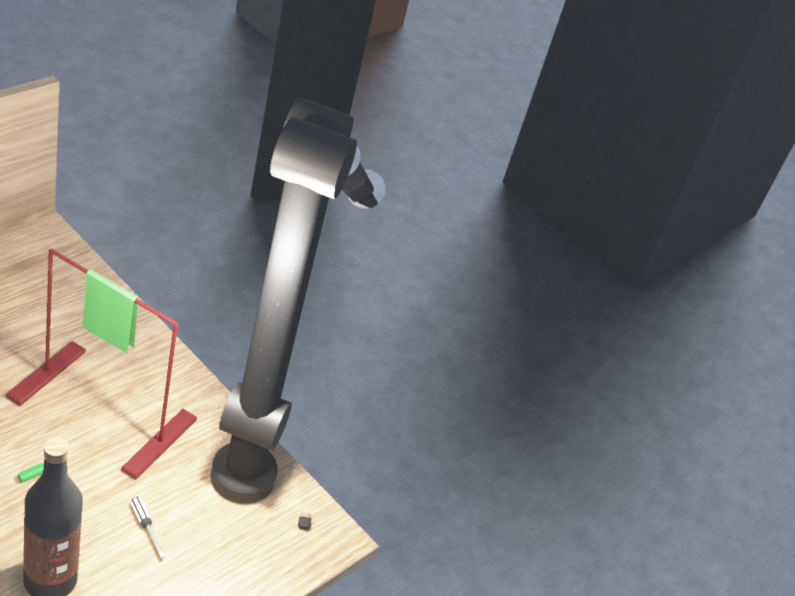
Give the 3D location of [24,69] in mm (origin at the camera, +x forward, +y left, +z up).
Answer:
(3721, 1135, 697)

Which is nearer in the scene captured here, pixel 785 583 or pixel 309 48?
pixel 785 583

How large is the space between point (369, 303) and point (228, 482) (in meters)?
1.424

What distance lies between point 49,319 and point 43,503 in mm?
421

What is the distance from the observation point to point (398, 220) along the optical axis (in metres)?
3.585

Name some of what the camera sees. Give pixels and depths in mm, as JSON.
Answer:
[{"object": "screwdriver", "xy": [145, 521], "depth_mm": 1852}, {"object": "bottle", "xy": [52, 526], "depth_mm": 1621}]

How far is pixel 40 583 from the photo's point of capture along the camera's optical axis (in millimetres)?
1712

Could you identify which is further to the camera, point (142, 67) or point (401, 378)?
point (142, 67)

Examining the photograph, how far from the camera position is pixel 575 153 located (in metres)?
3.566

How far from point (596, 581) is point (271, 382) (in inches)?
51.48

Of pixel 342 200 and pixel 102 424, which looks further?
pixel 342 200

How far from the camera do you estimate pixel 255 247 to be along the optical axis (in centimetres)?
336.3

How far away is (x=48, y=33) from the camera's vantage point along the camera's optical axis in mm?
3883

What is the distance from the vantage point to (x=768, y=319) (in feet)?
11.887

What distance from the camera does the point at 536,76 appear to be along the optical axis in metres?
4.333

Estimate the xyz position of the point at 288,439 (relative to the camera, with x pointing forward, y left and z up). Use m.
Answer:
(2.899, 0.258, -0.336)

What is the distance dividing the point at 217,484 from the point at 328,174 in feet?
2.085

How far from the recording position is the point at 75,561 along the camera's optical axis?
5.624ft
